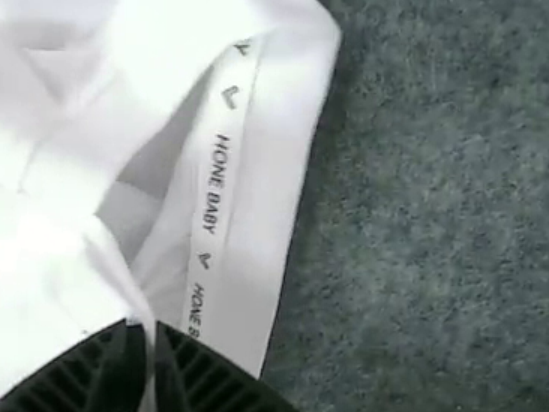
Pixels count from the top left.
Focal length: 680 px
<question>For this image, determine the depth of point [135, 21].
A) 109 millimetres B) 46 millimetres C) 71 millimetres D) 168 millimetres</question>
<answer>D) 168 millimetres</answer>
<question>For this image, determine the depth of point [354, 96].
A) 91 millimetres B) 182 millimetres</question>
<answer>B) 182 millimetres</answer>
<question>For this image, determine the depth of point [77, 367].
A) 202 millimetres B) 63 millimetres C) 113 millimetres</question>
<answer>C) 113 millimetres</answer>
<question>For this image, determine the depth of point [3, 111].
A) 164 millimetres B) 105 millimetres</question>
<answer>A) 164 millimetres</answer>
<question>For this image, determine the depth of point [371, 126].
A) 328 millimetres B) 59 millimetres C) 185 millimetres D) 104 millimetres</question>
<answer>C) 185 millimetres</answer>
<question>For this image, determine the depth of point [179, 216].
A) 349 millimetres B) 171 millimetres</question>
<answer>B) 171 millimetres</answer>
